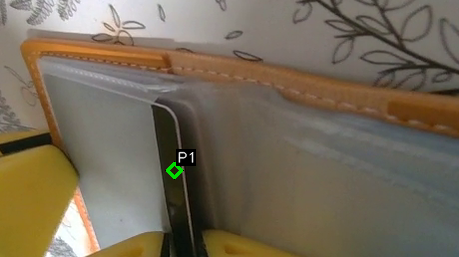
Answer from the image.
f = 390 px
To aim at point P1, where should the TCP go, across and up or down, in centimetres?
0.2cm to the left, 2.1cm up

